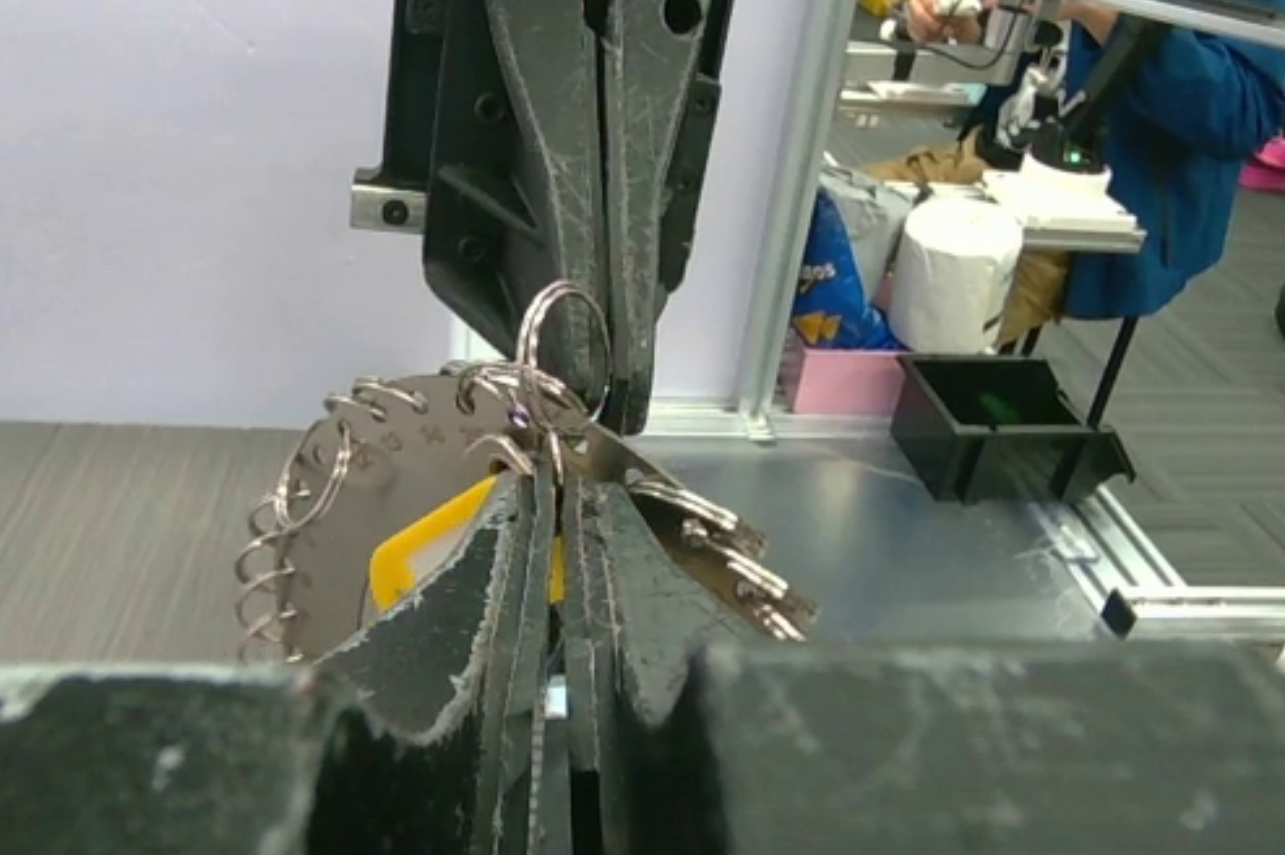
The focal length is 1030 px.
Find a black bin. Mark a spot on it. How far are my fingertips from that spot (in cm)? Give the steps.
Where the fingertips would meet: at (560, 501), depth ≈ 14.9 cm
Black bin: at (983, 441), depth ≈ 80.7 cm
Forward = object depth - fingertip depth = 80.7 - 14.9 = 65.8 cm
Right of the fingertips ≈ 32.0 cm
Down from the fingertips ≈ 3.4 cm
Distance = √(forward² + right² + down²) = √(65.8² + 32.0² + 3.4²) = 73.2 cm
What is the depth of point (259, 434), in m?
0.853
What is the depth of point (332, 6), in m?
0.728
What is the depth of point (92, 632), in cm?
65.6
